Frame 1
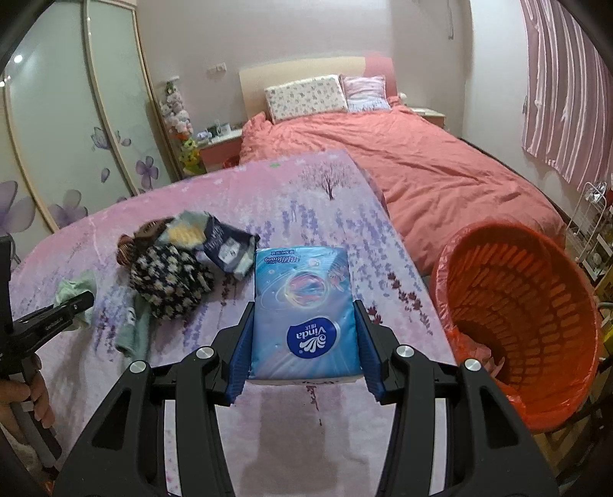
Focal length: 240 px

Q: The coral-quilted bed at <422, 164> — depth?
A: 919 millimetres.
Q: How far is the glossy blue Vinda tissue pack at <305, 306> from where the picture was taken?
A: 106 millimetres.
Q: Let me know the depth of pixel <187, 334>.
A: 183 millimetres.
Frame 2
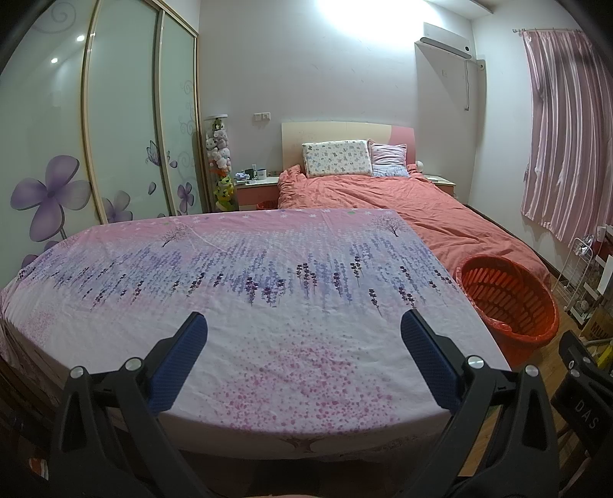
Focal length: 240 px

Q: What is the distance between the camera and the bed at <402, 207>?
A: 1440 millimetres.
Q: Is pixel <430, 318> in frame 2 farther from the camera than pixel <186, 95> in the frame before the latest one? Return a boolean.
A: False
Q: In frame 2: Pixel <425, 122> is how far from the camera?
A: 2171 millimetres.
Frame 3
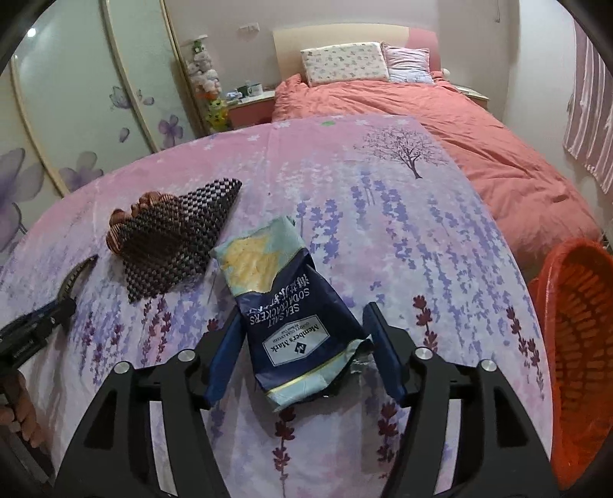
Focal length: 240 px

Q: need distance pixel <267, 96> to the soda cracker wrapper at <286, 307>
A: 1903 millimetres.
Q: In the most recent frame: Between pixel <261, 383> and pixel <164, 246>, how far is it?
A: 136 millimetres.
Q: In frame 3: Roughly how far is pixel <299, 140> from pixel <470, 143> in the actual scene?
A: 887 millimetres.
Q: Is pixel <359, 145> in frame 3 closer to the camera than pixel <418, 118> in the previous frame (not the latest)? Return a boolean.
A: True
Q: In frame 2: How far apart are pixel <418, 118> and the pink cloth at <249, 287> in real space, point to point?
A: 2733 millimetres.
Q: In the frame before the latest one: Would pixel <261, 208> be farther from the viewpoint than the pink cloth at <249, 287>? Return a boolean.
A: True
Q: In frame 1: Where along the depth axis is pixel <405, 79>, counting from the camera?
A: 1810 millimetres.
